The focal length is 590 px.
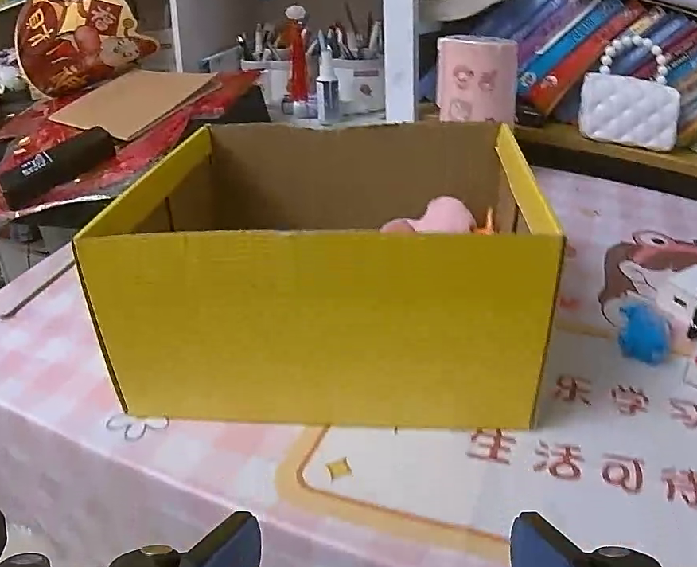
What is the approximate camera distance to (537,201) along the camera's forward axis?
309 millimetres

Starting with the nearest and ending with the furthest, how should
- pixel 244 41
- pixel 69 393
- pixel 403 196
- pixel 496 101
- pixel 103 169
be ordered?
pixel 69 393, pixel 403 196, pixel 496 101, pixel 103 169, pixel 244 41

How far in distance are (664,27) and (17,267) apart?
1527 mm

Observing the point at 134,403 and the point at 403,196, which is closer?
the point at 134,403

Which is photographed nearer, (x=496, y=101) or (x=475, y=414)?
(x=475, y=414)

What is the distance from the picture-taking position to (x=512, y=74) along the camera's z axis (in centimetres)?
62.8

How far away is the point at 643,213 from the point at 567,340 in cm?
29.9

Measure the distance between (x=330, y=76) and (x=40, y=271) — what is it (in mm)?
553

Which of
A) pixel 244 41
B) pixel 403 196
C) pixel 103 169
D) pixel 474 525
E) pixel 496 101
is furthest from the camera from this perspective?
pixel 244 41

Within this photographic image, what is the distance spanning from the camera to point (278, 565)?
11.21 inches

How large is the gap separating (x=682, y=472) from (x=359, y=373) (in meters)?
0.193

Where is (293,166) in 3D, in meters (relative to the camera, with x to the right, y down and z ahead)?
(-0.045, -0.097, 0.484)

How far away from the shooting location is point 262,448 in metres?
0.321

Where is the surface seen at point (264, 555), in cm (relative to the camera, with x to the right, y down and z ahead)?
(-4.6, 14.1, 28.8)

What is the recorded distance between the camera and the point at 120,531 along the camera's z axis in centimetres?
35.6

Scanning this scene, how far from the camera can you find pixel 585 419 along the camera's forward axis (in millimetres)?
328

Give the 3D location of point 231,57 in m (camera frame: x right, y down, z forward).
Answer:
(-0.216, -0.420, 1.028)

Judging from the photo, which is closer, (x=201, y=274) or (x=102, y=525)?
(x=201, y=274)

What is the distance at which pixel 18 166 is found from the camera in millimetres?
720

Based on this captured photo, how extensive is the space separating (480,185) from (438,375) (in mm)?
214

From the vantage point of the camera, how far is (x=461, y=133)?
17.92 inches

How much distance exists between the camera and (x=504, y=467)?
11.80 inches

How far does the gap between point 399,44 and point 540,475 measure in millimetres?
624
